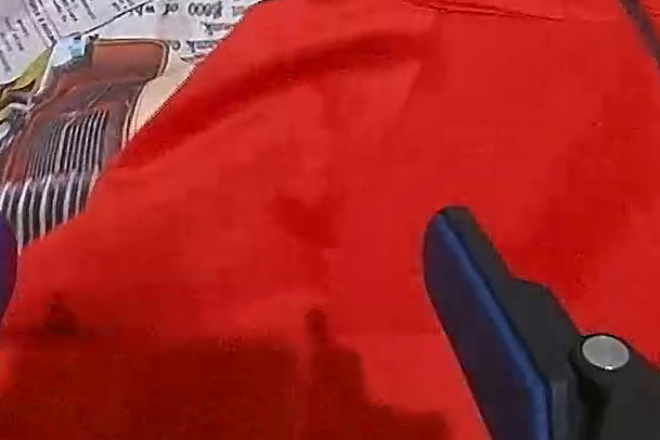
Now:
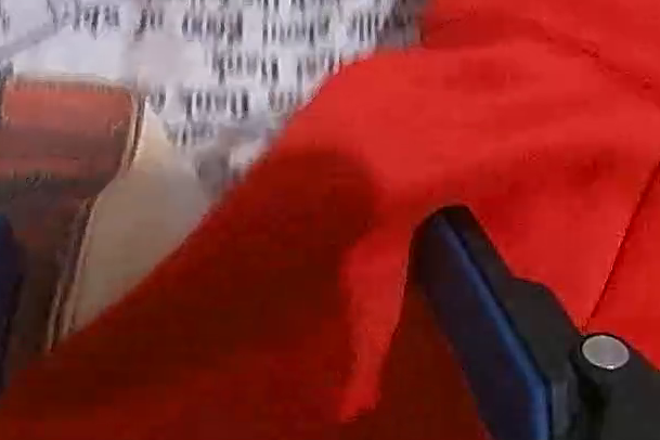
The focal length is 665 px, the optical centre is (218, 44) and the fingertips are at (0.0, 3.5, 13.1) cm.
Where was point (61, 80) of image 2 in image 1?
[124, 40]
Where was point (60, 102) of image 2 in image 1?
[124, 50]
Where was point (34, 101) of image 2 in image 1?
[109, 51]
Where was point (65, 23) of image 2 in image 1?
[124, 13]
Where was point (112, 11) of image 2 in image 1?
[149, 5]
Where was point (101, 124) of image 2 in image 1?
[146, 58]
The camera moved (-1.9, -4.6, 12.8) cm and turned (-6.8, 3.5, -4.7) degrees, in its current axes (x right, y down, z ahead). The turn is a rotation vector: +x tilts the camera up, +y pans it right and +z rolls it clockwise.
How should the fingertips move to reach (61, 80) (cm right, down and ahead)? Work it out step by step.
In image 1: (124, 40)
Lens distortion: small
Without the rotation = (124, 40) rotated by (6.8, -3.5, 4.7) degrees = (85, -49)
Disparity in y = -49 - 80 = -129 px
Pixels from centre = -49 - 44 = -93 px
Depth = (focal length * move down - pixels from centre * move ahead) / disparity = (665 * (-4.6) - (-93) * 12.8) / (-129) = (-3059 - (-1190.4)) / (-129) = -1868.6 / (-129) = 14.5 cm
Right of the camera = (x - centre x) * depth / focal length = (61 - 218) * 14.5 / 665 = -3.4 cm
Down from the camera = (y - centre y) * depth / focal length = (80 - 44) * 14.5 / 665 = 0.8 cm
From the fingertips = (right, down, depth) - fingertips = (-3.4, 0.8, 14.5) - (0.0, 3.5, 13.1) = (-3.4, -2.7, 1.4) cm
Between the fingers? no
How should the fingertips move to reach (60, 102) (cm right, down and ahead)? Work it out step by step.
In image 1: (124, 50)
Lens distortion: small
Without the rotation = (124, 50) rotated by (6.8, -3.5, 4.7) degrees = (84, -39)
Disparity in y = -39 - 102 = -141 px
Pixels from centre = -39 - 44 = -83 px
Depth = (focal length * move down - pixels from centre * move ahead) / disparity = (665 * (-4.6) - (-83) * 12.8) / (-141) = (-3059 - (-1062.4)) / (-141) = -1996.6 / (-141) = 14.2 cm
Right of the camera = (x - centre x) * depth / focal length = (60 - 218) * 14.2 / 665 = -3.4 cm
Down from the camera = (y - centre y) * depth / focal length = (102 - 44) * 14.2 / 665 = 1.2 cm
From the fingertips = (right, down, depth) - fingertips = (-3.4, 1.2, 14.2) - (0.0, 3.5, 13.1) = (-3.4, -2.3, 1.1) cm
Between the fingers? no
